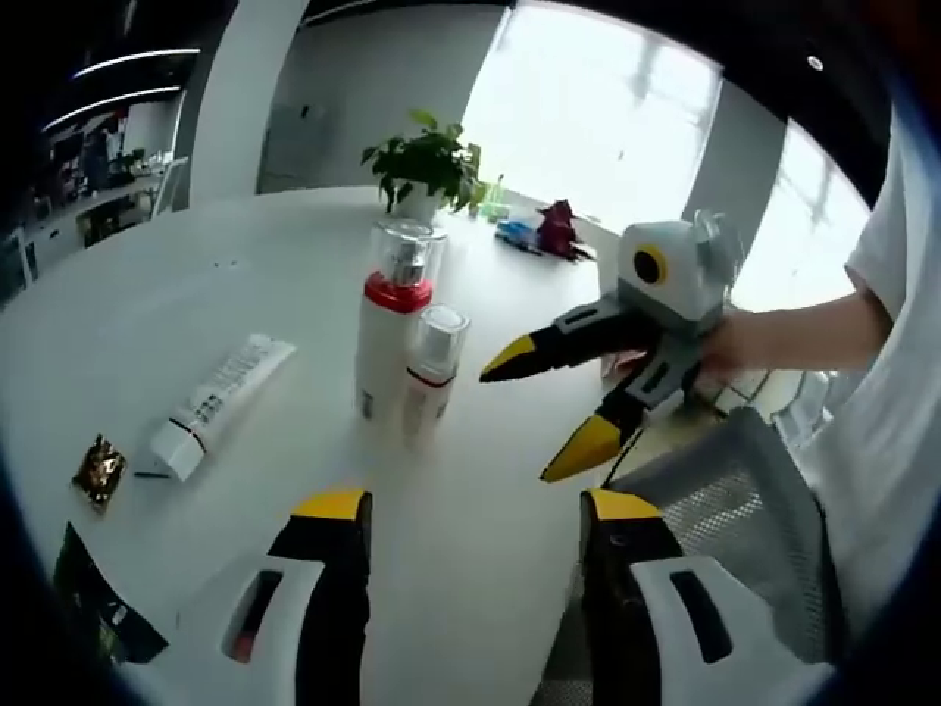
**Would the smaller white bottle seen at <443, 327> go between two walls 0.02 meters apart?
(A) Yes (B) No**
B

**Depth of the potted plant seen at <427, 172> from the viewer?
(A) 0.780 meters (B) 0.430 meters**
A

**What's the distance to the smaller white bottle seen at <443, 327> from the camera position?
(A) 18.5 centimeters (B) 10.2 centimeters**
A

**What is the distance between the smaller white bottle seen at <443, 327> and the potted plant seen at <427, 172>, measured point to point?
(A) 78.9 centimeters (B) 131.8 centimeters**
A

